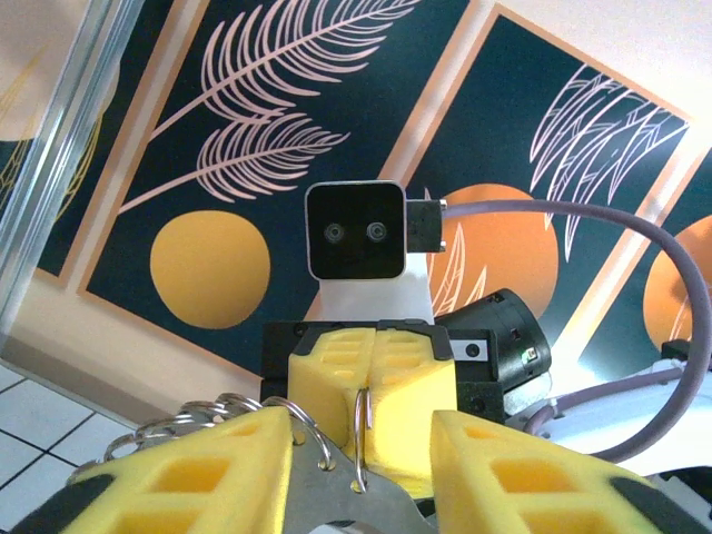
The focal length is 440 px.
Camera-to-spot at (x=326, y=83) range? Reply in plain English.
Roughly 0.598 metres from the viewpoint.
Which one is more in the foreground, the spot at (x=258, y=483) or the spot at (x=445, y=284)? Reply in plain English.
I'd say the spot at (x=258, y=483).
What is the distance between the camera and the spot at (x=99, y=175)? Reply in plain English.
I'd estimate 0.622 metres.
Please tell me the depth of the spot at (x=574, y=396) as seen from the camera. Reply in plain English.
It's about 0.298 metres away.
